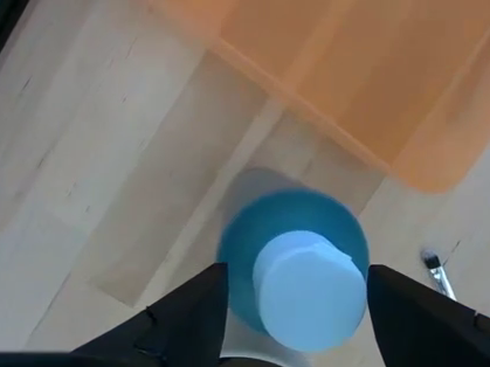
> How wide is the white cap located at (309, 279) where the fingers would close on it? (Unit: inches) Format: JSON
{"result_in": 1.0}
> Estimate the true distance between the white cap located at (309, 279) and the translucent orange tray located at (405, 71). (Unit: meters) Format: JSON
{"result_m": 0.204}
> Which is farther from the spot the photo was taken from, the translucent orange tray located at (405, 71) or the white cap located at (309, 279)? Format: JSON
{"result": "translucent orange tray"}
